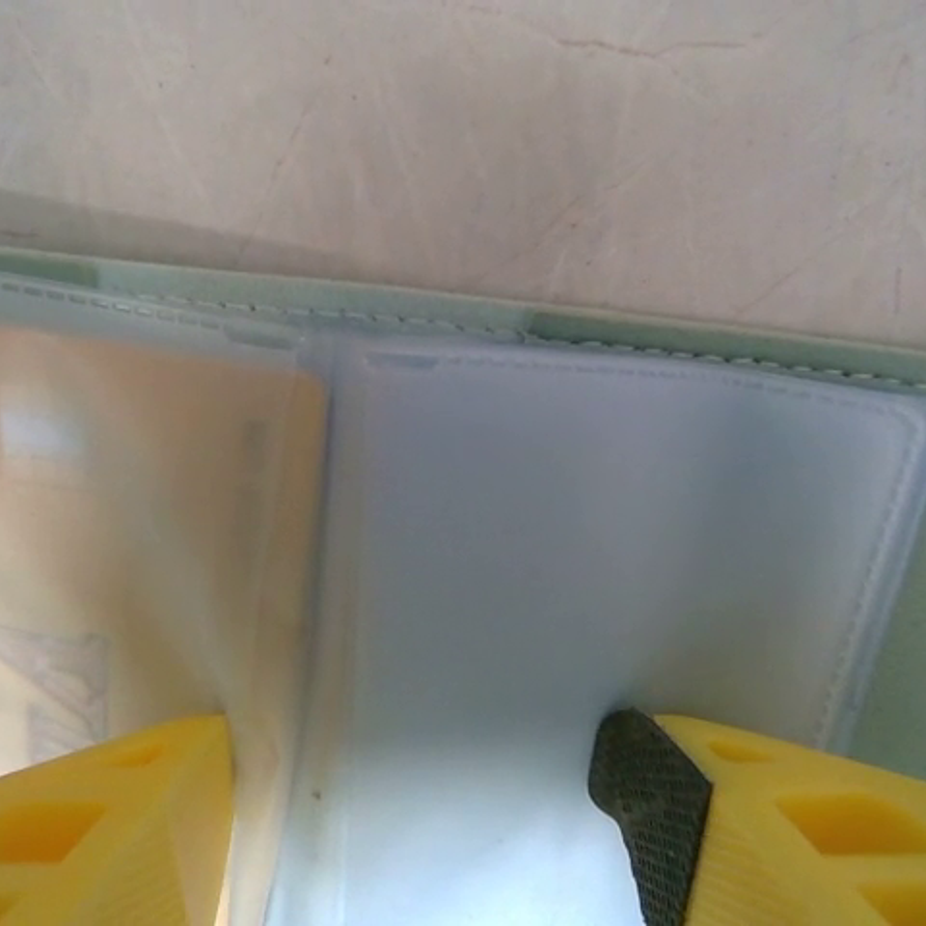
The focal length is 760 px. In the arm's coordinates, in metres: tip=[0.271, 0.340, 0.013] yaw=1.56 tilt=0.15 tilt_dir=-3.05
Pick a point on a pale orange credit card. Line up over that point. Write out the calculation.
Pale orange credit card: at (27, 560)
Going straight down, the gripper lands at: (435, 751)
Gap right in the image ≈ -0.047 m
Gap up in the image ≈ 0.025 m
Image right, in the arm's axes = (cos(yaw), sin(yaw)) = (cos(1.56), sin(1.56)) = (0.011, 1.000)
Image up, in the arm's axes = (-sin(yaw), cos(yaw)) = (-1.000, 0.011)
Move = gap right * image right + gap up * image up = -0.047 * (0.011, 1.000) + 0.025 * (-1.000, 0.011) = (-0.026, -0.047) m
Goal = tip + move = (0.271, 0.340) + (-0.026, -0.047) = (0.245, 0.293) m
Length of the move = sqrt((-0.026)^2 + (-0.047)^2) = 0.054 m
Lined up to begin with (within 0.02 m)? 0.054 >= 0.02, so no
